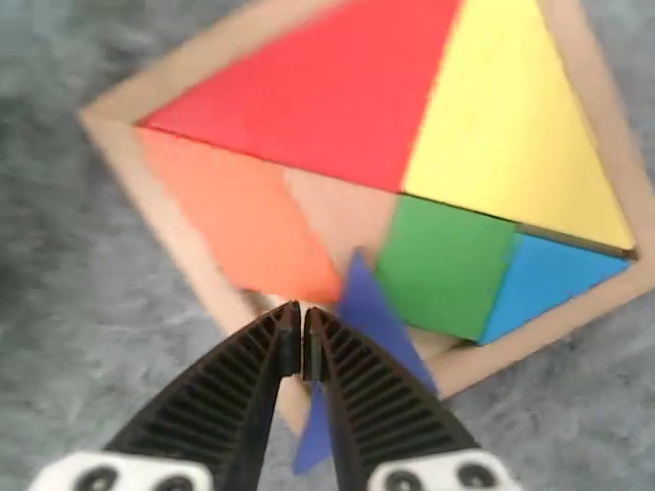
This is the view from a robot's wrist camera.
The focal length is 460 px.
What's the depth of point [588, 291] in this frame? ~13.5cm.
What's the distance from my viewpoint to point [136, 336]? ~14.1cm.
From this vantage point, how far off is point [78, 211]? ~13.3cm.
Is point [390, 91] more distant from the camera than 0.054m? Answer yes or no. Yes.
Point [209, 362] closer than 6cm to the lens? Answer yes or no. No.
